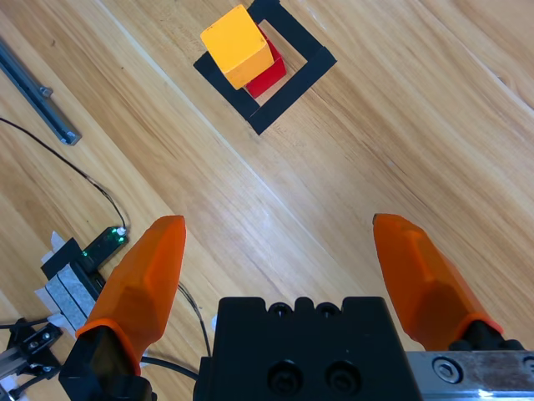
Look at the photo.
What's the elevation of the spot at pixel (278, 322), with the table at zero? It's 9.7 inches up.
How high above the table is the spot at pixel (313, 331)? Its height is 9.7 inches.
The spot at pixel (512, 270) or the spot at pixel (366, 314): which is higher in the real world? The spot at pixel (366, 314) is higher.
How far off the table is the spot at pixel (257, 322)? It's 9.7 inches up.
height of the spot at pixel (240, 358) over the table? It's 10.1 inches up.
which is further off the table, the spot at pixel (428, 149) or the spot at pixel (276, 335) The spot at pixel (276, 335) is higher.
